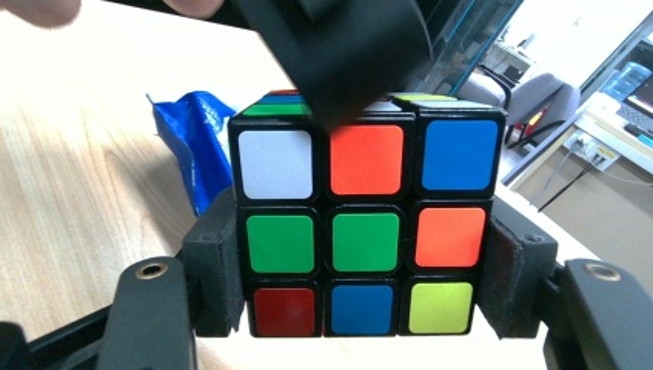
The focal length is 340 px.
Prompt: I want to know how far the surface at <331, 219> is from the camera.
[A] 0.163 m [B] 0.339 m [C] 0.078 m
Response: [C] 0.078 m

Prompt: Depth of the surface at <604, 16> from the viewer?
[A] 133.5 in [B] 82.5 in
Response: [A] 133.5 in

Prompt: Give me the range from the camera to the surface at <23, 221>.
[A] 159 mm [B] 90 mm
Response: [A] 159 mm

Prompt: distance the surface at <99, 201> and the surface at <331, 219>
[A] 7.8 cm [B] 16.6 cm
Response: [B] 16.6 cm

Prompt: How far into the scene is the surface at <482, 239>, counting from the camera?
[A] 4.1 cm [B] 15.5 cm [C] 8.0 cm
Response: [C] 8.0 cm

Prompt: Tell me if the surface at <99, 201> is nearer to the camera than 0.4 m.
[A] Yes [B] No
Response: [A] Yes

